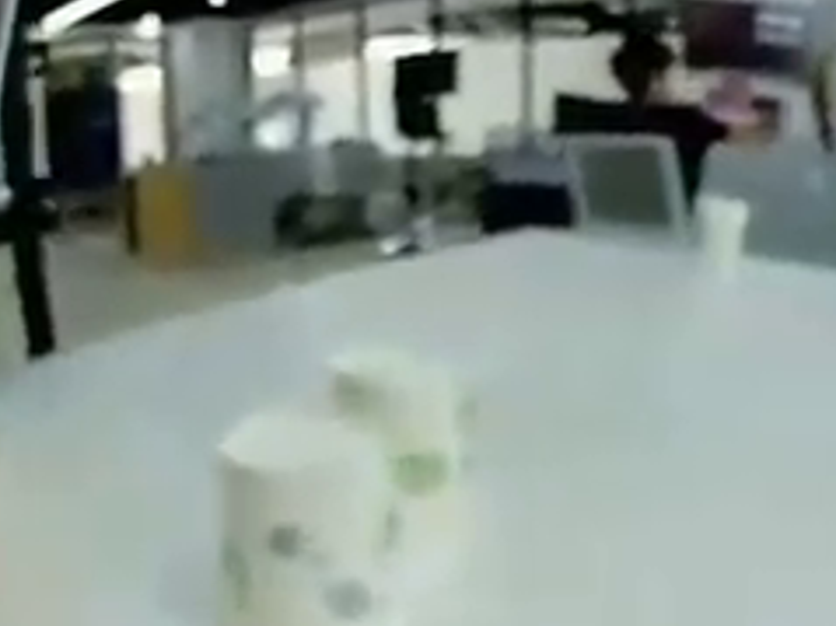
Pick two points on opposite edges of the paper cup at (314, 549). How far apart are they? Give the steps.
Actual span: about 5.5 cm
Edges: (222, 549), (393, 549)
Span in the image = 393 - 222 = 171 px
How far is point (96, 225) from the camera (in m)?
5.287
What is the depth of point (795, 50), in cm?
250.6
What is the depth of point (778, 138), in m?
2.673
